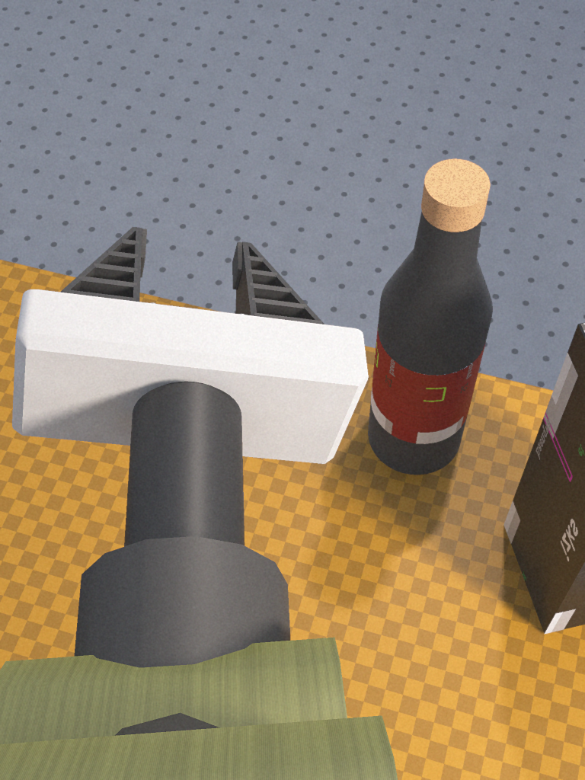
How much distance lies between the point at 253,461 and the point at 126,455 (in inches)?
3.22

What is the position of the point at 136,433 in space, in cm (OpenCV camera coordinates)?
(-5.6, 1.5, 37.4)

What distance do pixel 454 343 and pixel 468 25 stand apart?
1916 mm

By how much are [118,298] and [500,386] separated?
0.361m

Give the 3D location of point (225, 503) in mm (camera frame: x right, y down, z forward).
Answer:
(-23, 38, 352)

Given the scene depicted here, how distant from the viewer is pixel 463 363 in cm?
56.0

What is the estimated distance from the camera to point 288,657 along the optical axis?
0.295 meters

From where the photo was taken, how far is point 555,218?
1974 mm

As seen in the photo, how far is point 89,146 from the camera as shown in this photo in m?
2.091

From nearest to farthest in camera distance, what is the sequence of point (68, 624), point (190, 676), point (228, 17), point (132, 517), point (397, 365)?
point (190, 676) → point (132, 517) → point (397, 365) → point (68, 624) → point (228, 17)

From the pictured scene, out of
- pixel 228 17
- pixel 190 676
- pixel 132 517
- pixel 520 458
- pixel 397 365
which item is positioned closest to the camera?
pixel 190 676

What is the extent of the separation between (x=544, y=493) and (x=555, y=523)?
0.017 m

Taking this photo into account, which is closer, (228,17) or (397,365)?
(397,365)

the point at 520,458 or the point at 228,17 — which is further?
the point at 228,17

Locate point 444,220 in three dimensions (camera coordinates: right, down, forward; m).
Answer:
(0.070, -0.078, 0.482)

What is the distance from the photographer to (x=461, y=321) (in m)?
0.534

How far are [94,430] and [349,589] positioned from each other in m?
0.265

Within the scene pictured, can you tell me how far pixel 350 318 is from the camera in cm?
185.5

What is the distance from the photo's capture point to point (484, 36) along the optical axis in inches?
88.67

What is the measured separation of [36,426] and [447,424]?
28.6 cm

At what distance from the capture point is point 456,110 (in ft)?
6.992

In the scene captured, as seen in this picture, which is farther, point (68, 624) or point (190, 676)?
point (68, 624)

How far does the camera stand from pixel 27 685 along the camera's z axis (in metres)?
0.286
